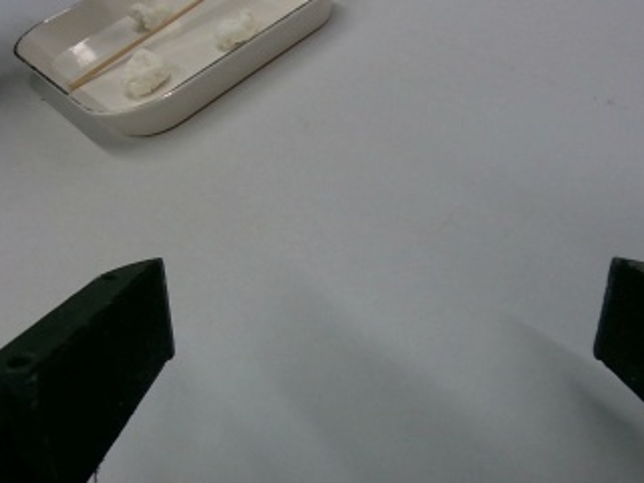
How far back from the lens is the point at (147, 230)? 16.5 cm.
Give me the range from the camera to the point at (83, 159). 20.4 cm.
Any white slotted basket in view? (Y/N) N.
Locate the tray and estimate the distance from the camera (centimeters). (220, 75), 20.3 cm
